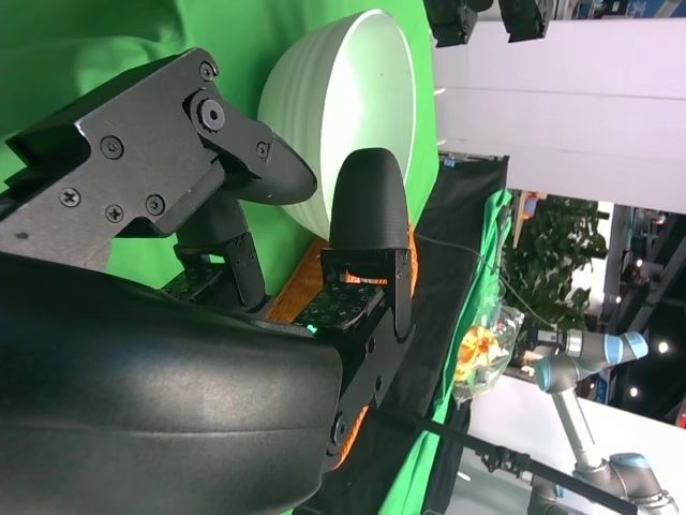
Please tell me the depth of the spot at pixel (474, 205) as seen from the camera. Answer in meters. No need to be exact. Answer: 1.20 m
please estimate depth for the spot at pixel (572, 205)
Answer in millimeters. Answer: 4498 mm
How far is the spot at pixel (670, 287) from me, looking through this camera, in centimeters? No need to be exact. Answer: 569 cm
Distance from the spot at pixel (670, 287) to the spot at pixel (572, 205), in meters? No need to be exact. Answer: 2.53 m
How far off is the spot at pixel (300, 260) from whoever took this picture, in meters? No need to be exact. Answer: 0.47 m
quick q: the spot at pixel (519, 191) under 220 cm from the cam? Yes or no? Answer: No
